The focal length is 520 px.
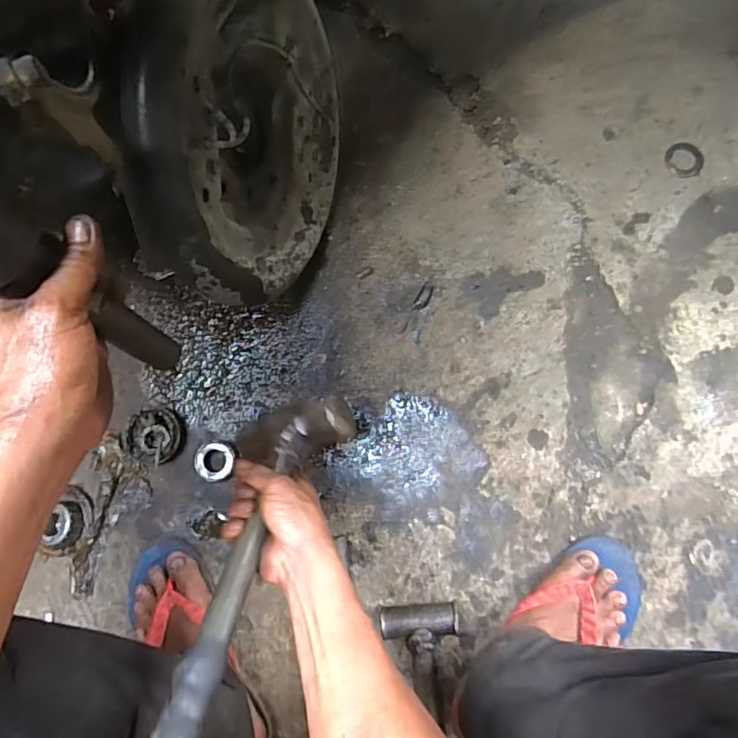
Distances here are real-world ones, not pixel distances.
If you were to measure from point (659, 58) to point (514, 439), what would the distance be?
54.3 centimetres

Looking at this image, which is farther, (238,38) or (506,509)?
(506,509)

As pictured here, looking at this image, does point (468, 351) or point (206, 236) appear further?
point (468, 351)

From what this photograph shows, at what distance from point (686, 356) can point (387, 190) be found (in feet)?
1.432

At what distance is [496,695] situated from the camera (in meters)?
0.481

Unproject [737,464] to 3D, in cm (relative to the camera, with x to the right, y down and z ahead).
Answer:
(43.7, 11.3, 61.9)

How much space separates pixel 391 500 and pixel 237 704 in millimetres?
266

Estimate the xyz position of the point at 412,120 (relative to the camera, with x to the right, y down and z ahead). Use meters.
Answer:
(0.061, -0.346, 0.725)

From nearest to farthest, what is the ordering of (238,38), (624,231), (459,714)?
(238,38) → (459,714) → (624,231)

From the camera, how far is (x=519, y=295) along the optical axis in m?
0.674

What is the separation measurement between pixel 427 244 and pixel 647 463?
386 mm

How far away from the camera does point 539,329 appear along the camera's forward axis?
0.664m

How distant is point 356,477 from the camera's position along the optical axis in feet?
2.161

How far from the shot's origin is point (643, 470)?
2.065 ft

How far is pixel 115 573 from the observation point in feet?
2.156

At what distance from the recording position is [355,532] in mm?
647

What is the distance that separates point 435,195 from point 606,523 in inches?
18.45

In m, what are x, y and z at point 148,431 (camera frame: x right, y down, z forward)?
(-0.273, 0.077, 0.647)

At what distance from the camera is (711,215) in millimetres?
662

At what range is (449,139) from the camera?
2.345ft

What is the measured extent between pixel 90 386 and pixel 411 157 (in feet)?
1.855

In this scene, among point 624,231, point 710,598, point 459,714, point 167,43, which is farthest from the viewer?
point 624,231

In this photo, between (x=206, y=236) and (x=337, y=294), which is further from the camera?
(x=337, y=294)
